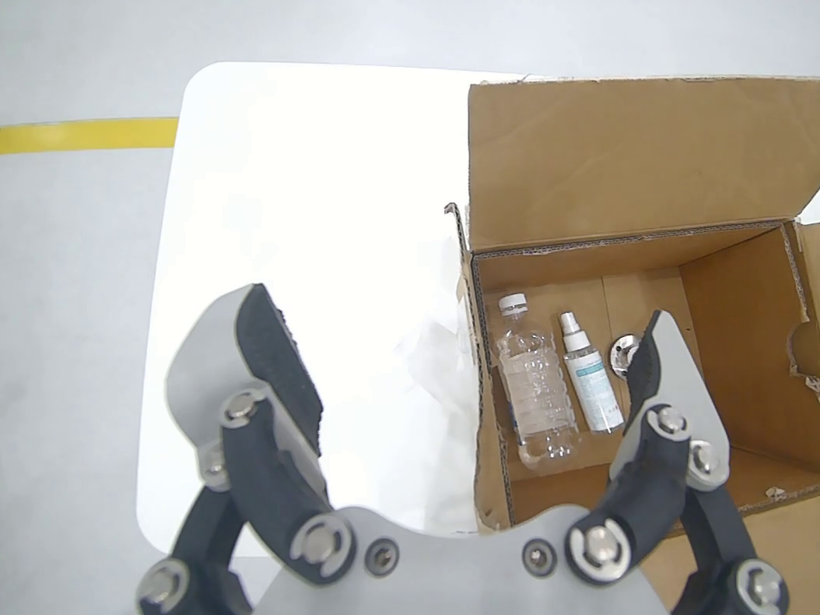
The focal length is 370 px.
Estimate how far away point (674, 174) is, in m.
0.27
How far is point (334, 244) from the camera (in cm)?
44.7
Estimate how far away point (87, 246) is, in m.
0.99
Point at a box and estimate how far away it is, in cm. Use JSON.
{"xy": [615, 202], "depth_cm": 28.3}
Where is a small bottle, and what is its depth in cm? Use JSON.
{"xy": [594, 393], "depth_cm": 40.9}
